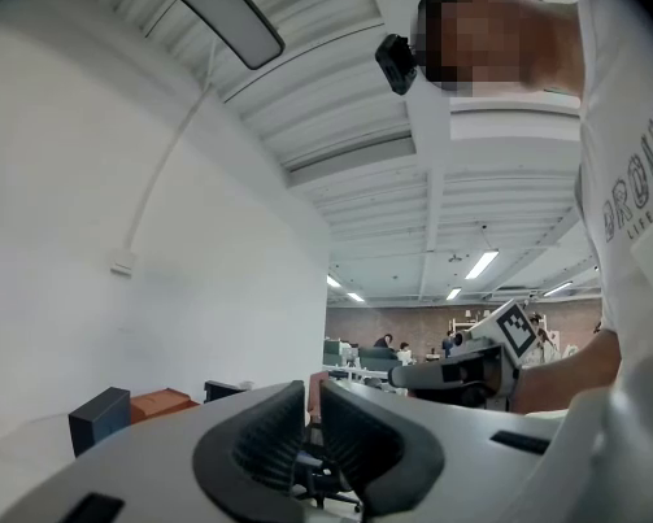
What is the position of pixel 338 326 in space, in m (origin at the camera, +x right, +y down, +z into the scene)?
(0.308, 1.612, 4.708)

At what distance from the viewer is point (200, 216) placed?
904mm

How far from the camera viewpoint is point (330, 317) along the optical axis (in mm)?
4701

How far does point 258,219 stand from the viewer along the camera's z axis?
1.325 metres

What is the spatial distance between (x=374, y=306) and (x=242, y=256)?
396.9 cm

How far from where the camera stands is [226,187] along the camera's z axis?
107.7cm

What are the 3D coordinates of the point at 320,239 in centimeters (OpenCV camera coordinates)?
(-7.1, -24.8, 219.0)

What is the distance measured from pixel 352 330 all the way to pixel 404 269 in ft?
6.908

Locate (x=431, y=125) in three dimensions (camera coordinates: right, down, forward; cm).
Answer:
(64.7, -84.1, 103.5)

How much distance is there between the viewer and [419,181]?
1719 millimetres

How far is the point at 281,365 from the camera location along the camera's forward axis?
1338mm

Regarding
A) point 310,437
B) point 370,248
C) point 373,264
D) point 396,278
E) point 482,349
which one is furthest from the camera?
point 396,278

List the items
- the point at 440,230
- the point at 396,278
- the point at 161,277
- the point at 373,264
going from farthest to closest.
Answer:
the point at 396,278 → the point at 373,264 → the point at 440,230 → the point at 161,277

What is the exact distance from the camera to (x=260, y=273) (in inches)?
50.33

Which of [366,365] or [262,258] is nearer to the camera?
[262,258]

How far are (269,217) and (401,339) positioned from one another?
4239 millimetres

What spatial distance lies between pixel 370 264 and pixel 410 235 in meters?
1.049

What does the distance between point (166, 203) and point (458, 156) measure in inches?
70.04

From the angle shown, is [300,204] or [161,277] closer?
[161,277]

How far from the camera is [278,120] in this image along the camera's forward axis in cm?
127.9

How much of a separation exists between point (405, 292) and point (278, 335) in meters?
4.118

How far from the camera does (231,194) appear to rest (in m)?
1.115

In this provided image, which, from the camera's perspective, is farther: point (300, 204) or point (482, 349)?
point (300, 204)
